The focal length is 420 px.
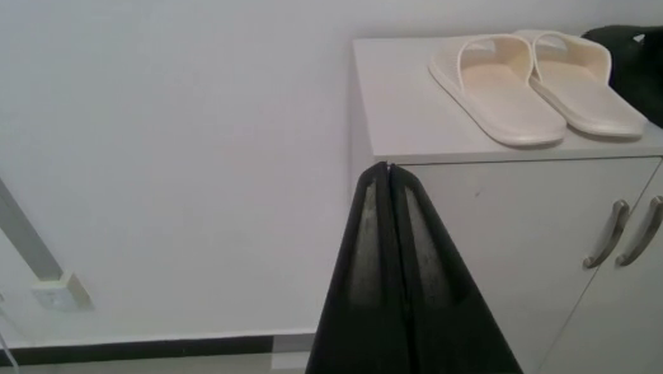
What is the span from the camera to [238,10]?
46.2 centimetres

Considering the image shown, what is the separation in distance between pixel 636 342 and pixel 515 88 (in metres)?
0.380

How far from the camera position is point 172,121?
21.14 inches

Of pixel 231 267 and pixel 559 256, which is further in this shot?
pixel 231 267

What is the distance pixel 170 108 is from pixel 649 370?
72.7 cm

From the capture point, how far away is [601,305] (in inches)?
16.61

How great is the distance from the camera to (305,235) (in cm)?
66.1

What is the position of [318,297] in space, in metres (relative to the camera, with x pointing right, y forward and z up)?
(-0.025, 0.759, -0.203)

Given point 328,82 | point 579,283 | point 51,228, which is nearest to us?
point 579,283

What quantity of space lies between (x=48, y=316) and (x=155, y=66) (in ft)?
1.794

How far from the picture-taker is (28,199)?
59.9 centimetres

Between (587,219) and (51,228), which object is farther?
(51,228)

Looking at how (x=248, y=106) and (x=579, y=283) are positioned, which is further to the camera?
(x=248, y=106)

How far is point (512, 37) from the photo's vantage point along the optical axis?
34.6cm

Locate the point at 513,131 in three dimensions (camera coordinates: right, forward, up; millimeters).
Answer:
(130, 288, 40)

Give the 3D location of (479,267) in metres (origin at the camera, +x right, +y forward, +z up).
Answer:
(0.134, 0.365, -0.073)

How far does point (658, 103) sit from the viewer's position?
1.054 ft

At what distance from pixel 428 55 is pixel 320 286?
0.458m

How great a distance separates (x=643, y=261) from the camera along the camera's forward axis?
0.380 m

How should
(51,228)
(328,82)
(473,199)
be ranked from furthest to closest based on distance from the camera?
(51,228) → (328,82) → (473,199)

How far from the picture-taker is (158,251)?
26.36 inches

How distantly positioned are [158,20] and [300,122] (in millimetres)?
196

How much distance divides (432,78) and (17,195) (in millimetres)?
586
